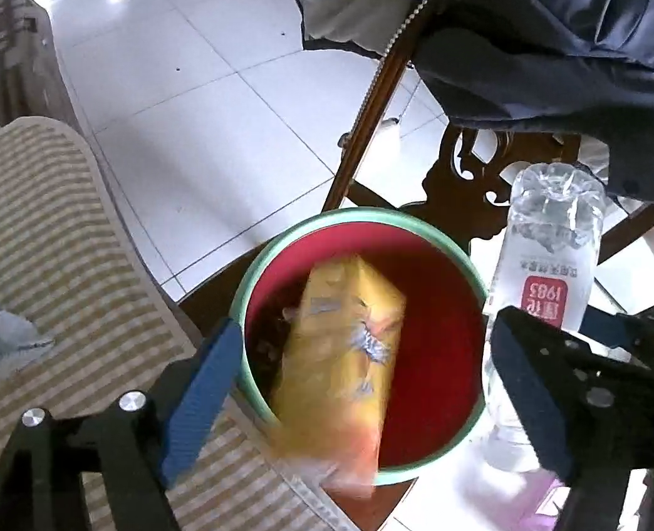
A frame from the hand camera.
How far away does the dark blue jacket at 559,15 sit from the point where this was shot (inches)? 9.2 in
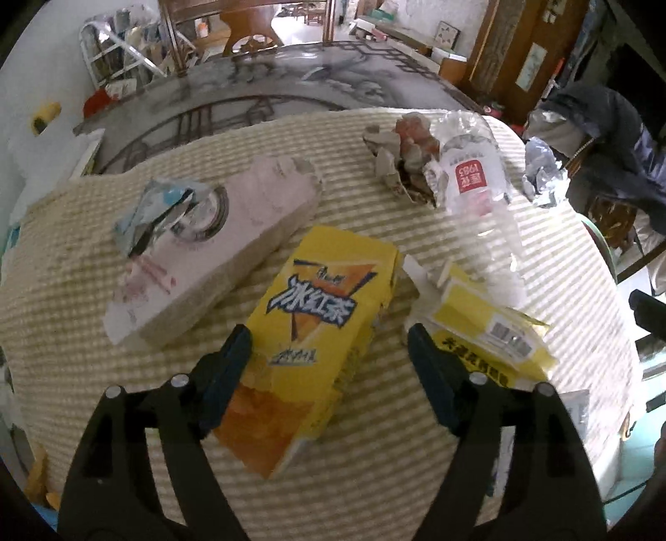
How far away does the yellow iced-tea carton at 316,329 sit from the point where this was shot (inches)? 4.4 in
